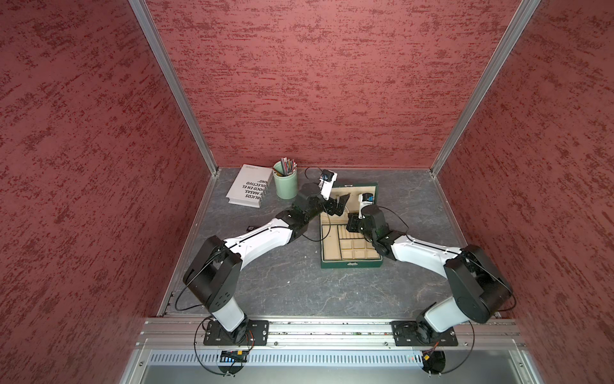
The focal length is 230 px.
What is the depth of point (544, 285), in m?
0.677
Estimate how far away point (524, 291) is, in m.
0.740
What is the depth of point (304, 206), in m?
0.638
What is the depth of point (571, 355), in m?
0.608
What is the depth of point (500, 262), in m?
0.834
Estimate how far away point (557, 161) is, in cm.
64.5
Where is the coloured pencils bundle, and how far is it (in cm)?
(288, 166), 104.2 cm
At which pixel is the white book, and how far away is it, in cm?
(249, 188), 109.3 cm
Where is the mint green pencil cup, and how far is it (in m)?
(289, 188), 1.040 m
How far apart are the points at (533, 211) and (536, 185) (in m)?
0.081
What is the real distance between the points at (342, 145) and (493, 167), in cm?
61.9
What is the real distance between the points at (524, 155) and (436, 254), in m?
0.523
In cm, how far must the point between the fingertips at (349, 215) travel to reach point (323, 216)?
10.8
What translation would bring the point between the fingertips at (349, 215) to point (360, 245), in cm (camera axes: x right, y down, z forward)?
4.2, 11.5, -1.3
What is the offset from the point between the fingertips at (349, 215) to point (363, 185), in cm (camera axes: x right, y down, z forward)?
5.2, -11.9, -3.2
